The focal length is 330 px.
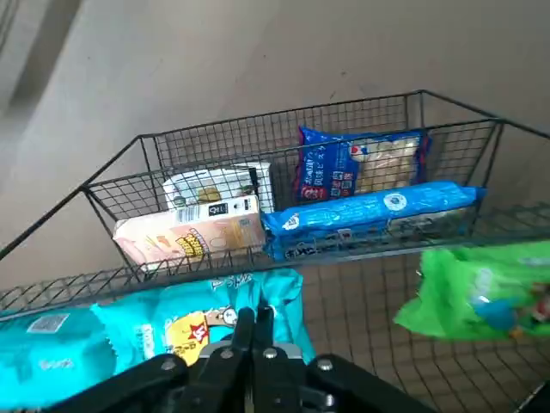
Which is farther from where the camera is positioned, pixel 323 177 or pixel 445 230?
pixel 323 177

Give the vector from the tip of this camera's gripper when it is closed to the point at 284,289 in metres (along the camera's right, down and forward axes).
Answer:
(0.013, -0.015, 0.005)

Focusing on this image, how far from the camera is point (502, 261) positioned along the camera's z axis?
16.0cm

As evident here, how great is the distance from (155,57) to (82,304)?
0.438 metres

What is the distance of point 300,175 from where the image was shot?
0.497 metres

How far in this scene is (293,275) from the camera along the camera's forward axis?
0.164 meters

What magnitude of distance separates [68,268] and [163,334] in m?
0.533

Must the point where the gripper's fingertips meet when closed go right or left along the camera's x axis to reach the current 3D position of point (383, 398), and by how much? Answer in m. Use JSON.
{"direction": "right", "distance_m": 0.037}

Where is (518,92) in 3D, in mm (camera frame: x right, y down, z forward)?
(370, -176, 503)

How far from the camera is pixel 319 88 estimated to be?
50.7 centimetres

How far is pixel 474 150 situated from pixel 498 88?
96 millimetres

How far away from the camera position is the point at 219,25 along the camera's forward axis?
1.603ft

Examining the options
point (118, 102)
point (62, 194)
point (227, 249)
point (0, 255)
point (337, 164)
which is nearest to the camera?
point (0, 255)

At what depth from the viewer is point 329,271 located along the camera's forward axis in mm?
572

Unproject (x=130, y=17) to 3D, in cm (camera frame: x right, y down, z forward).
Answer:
(-21.6, -28.1, 48.8)

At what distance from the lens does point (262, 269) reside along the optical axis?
0.164m

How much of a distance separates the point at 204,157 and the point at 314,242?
0.866 feet

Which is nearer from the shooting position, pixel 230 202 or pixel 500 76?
pixel 230 202

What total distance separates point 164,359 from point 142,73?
0.505m

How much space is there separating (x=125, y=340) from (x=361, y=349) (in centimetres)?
53.6

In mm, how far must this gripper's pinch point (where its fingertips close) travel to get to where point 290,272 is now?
29

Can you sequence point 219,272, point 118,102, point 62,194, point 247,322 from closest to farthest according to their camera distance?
point 247,322
point 219,272
point 118,102
point 62,194

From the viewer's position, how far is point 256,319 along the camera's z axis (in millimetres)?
136

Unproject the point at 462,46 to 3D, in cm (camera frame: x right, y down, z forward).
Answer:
(27.7, -24.0, 48.9)

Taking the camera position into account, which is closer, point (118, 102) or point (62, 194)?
point (118, 102)

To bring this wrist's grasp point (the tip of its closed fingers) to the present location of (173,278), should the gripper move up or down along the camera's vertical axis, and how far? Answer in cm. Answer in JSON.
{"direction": "up", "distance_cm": 1.9}

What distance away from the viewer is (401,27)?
1.591ft
